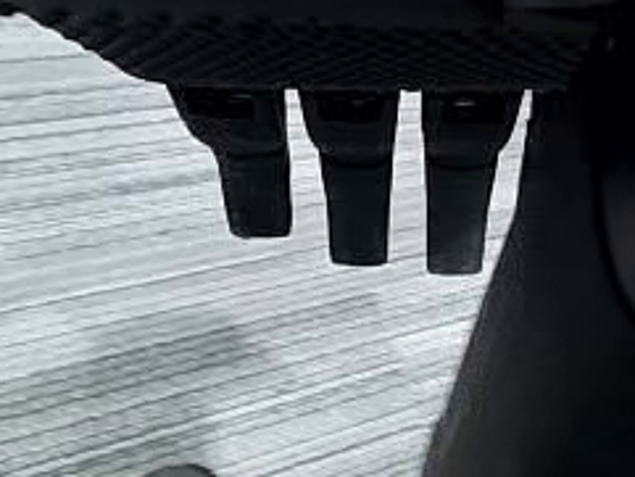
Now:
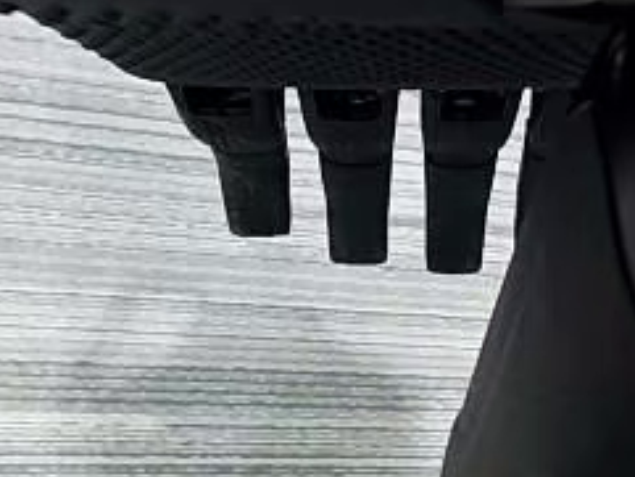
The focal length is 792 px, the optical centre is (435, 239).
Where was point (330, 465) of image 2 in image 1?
[163, 436]
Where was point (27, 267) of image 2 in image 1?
out of view
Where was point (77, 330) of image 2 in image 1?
out of view
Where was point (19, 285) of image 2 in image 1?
out of view
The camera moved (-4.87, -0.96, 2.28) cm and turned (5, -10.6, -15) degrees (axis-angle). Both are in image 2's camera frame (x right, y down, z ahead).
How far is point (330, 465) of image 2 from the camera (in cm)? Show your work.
Same point in image 1: (163, 436)
Lens distortion: small
Corrected for the turn = (163, 436) rotated by (-5, 10.6, 15) degrees = (265, 442)
Shift in x = 265 - 330 = -65 px
Pixels from centre = 265 - 435 = -170 px
Depth = (focal length * move right - pixels from centre * move ahead) / shift = (792 * (-4.87) - (-170) * 2.28) / (-65) = (-3857.04 - (-387.6)) / (-65) = -3469.44 / (-65) = 53.4 cm
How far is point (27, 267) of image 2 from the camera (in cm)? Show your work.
Same point in image 1: out of view, so can't triangulate
Estimated depth: about 51.4 cm
